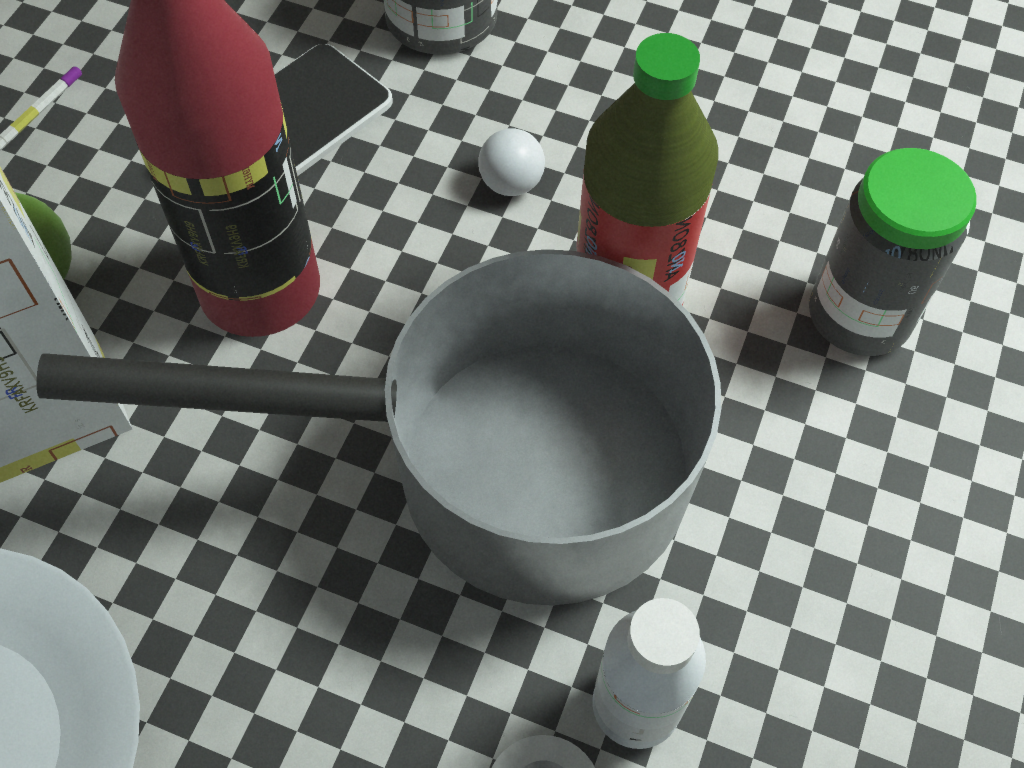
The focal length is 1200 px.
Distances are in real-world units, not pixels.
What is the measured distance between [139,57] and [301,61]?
289 millimetres

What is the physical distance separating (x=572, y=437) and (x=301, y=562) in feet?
0.553

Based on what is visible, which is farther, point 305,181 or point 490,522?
point 305,181

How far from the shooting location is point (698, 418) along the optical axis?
0.649 metres

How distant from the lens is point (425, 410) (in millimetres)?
703

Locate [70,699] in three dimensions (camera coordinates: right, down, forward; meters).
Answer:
(-0.226, 0.161, 0.616)

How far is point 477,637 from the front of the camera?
25.24 inches

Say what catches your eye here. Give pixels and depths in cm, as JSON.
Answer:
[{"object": "pot", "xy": [502, 418], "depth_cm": 70.1}]

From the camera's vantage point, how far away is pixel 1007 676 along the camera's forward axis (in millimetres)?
634

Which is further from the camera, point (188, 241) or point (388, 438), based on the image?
point (388, 438)

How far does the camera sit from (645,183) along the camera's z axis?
59.4 centimetres

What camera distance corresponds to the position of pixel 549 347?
0.725 metres

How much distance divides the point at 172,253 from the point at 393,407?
0.784 ft

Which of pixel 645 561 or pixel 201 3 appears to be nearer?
pixel 201 3

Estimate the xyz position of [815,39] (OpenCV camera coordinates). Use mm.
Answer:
(217, -246, 859)

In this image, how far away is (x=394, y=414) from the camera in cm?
60.8

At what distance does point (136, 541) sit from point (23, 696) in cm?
9.8

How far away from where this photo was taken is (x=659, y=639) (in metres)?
0.518
